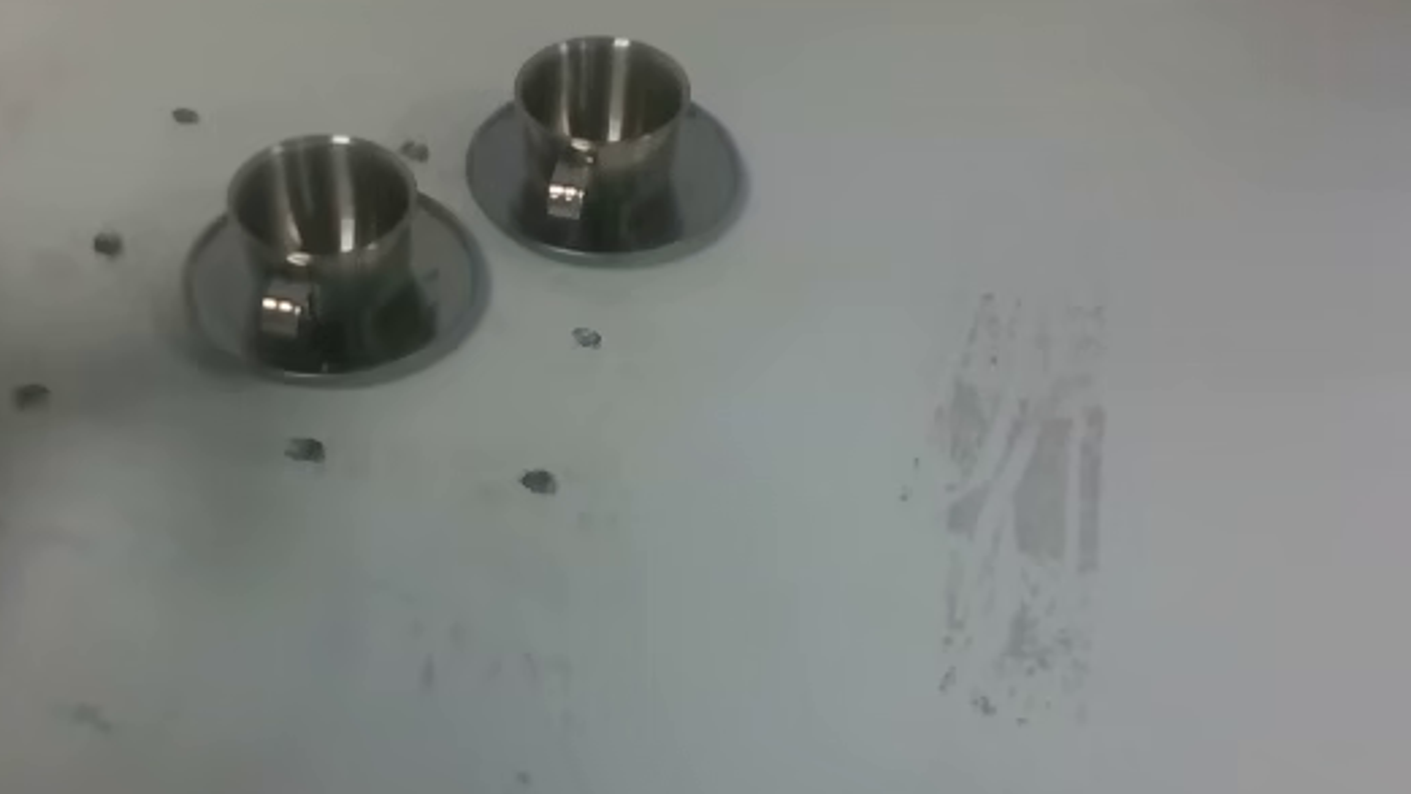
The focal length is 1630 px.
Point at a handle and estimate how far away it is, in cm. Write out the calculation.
Pixel: (564, 199)
Edges: (561, 219), (577, 153)
Apparent size = sqrt((577 - 561)^2 + (219 - 153)^2) = 68 px
Real size ≈ 2.2 cm
Distance = focal length * real size / apparent size = 1630 * 2.2 / 68 = 52.7 cm
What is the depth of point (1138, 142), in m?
0.580
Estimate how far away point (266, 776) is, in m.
0.409
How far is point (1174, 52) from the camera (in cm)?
61.7
